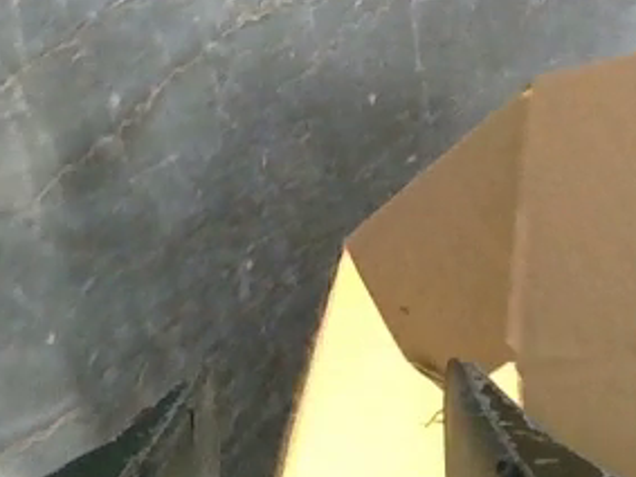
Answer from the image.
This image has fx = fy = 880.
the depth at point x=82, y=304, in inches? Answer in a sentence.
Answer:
Point x=82, y=304 appears at a camera distance of 7.9 in.
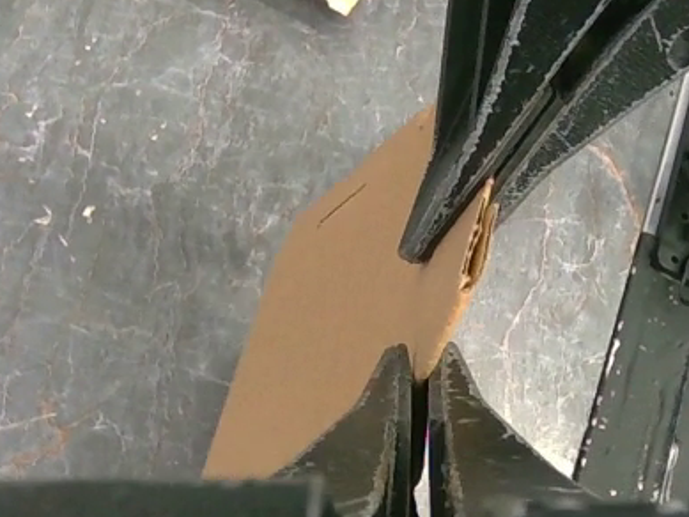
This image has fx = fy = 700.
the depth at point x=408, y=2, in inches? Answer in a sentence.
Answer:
Point x=408, y=2 appears at a camera distance of 21.5 in.
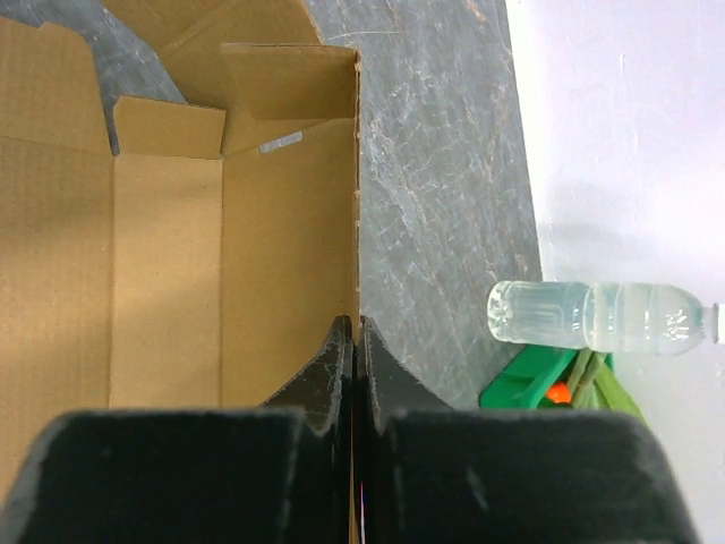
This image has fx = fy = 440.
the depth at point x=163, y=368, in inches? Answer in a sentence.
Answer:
Point x=163, y=368 appears at a camera distance of 8.2 in.
